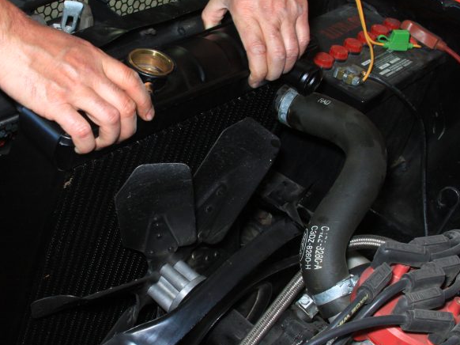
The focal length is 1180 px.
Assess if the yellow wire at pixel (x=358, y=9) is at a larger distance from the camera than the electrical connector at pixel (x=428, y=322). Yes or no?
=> yes
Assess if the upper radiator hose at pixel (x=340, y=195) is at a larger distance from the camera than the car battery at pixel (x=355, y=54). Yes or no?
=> no
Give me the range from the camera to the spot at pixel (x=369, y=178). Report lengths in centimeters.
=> Depth: 110.5 centimeters.
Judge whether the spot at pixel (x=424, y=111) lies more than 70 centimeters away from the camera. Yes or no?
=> yes
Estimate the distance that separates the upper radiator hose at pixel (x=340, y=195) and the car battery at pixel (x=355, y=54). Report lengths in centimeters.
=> I'd say 28.0 centimeters.
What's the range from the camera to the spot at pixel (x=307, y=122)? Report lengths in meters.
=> Around 1.164 meters.
